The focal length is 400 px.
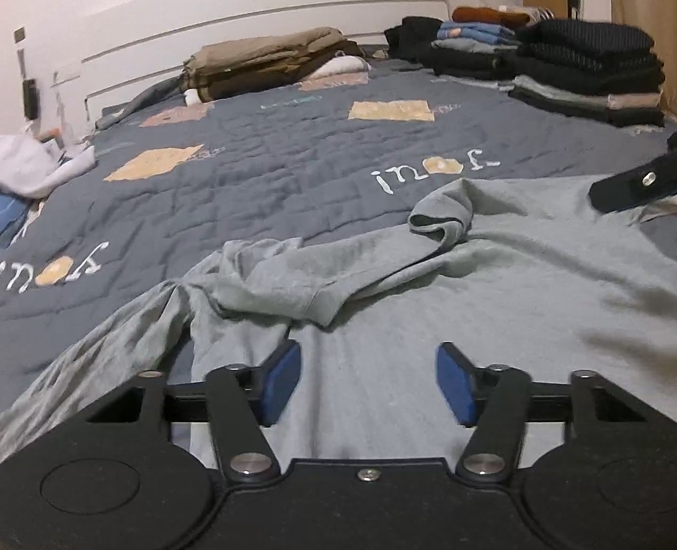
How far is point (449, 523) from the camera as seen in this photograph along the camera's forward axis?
48 millimetres

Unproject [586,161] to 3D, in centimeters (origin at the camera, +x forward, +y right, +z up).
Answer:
(51.4, 38.4, 17.3)

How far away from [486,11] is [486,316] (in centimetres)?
116.2

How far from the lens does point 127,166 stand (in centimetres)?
77.5

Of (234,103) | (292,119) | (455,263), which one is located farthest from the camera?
(234,103)

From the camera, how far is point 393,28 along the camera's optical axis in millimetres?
1523

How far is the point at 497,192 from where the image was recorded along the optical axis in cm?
41.0

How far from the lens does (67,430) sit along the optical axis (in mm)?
62

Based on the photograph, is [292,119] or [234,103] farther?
[234,103]

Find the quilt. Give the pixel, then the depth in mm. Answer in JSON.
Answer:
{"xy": [305, 156], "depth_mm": 633}

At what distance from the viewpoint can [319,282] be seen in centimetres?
30.0

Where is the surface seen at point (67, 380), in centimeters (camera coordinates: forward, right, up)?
(24.9, -21.1, -8.4)

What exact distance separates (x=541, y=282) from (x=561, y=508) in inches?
11.35

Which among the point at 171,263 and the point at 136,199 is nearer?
the point at 171,263

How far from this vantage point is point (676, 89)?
105.6 centimetres

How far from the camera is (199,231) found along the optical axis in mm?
452

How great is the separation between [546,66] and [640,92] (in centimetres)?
23.8

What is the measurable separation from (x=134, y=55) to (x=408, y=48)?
1.170m
